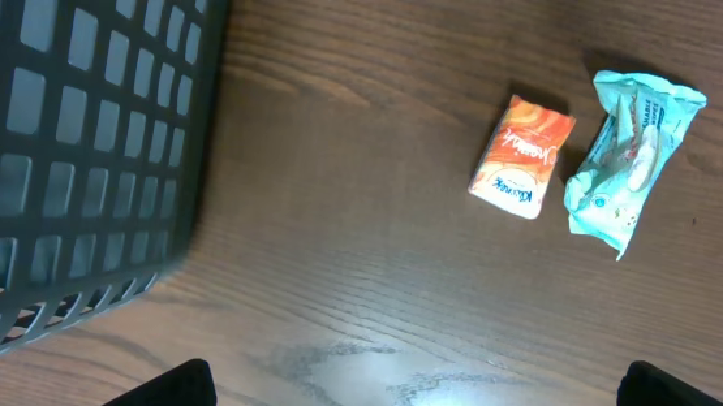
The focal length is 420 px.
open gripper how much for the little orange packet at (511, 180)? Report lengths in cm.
I'd estimate 4.6 cm.
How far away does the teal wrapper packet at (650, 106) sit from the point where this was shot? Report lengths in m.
Somewhere near 0.271 m.
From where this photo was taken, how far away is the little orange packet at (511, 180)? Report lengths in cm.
Somewhere near 28.6 cm.
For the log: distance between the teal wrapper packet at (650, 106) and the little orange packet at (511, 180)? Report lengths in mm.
It's about 100 mm.
